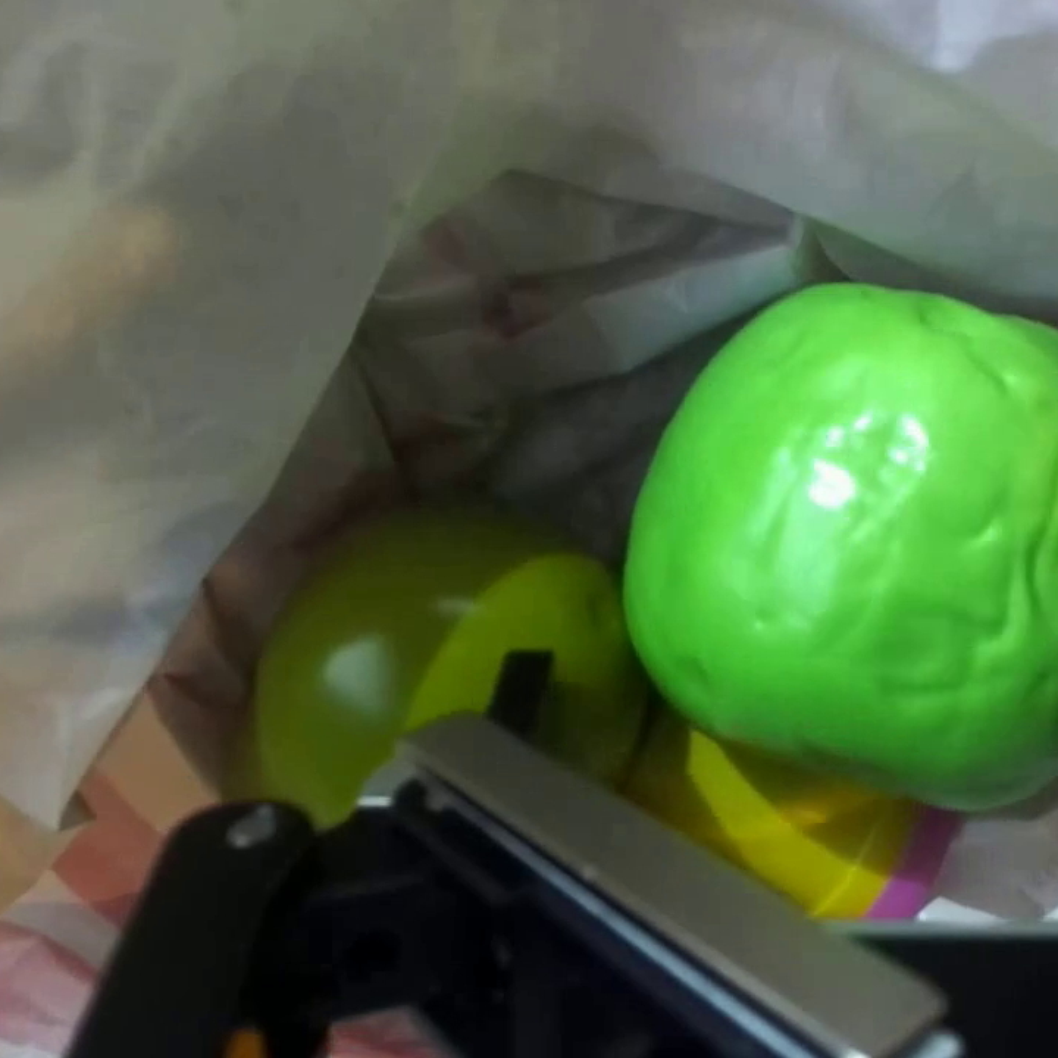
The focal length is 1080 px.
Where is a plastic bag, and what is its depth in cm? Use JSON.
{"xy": [184, 274], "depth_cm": 12.4}
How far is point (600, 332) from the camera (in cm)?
16.8
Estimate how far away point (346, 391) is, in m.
0.172
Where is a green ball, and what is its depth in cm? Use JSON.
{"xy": [895, 560], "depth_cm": 12.6}
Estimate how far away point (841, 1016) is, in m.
0.071
